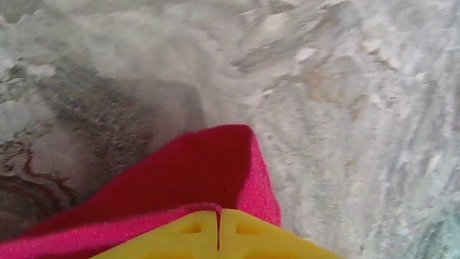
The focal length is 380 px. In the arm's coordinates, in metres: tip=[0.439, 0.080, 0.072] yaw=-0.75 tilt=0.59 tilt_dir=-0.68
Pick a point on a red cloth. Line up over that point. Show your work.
Red cloth: at (212, 168)
Where the gripper would land: (130, 135)
Error right in the picture ~ 0.020 m
Error up in the picture ~ -0.010 m
Picture right, in the arm's axes = (cos(yaw), sin(yaw)) = (cos(-0.75), sin(-0.75)) = (0.732, -0.682)
Picture up, in the arm's axes = (-sin(yaw), cos(yaw)) = (0.682, 0.732)
Move = error right * picture right + error up * picture up = 0.020 * (0.732, -0.682) + (-0.010) * (0.682, 0.732) = (0.008, -0.021) m
Goal = tip + move = (0.439, 0.080) + (0.008, -0.021) = (0.447, 0.059) m
Distance to move = sqrt(0.008**2 + (-0.021)**2) = 0.022 m
Lined up before the move (within 0.02 m)? 0.022 >= 0.02, so no
